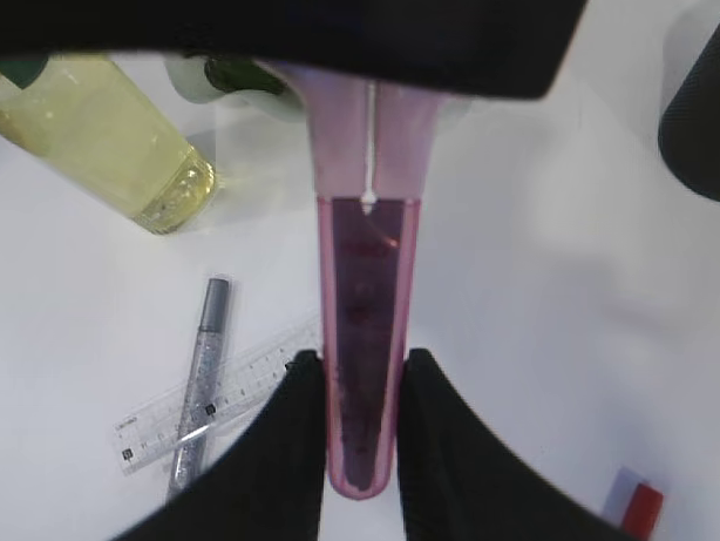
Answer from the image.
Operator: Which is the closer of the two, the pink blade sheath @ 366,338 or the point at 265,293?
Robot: The pink blade sheath @ 366,338
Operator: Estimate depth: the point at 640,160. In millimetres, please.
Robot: 342 millimetres
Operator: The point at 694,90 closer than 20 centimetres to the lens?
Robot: No
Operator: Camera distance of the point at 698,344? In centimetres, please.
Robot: 31.0 centimetres
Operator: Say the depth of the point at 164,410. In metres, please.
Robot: 0.352 metres
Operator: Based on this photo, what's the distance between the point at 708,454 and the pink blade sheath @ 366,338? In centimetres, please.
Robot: 26.8 centimetres
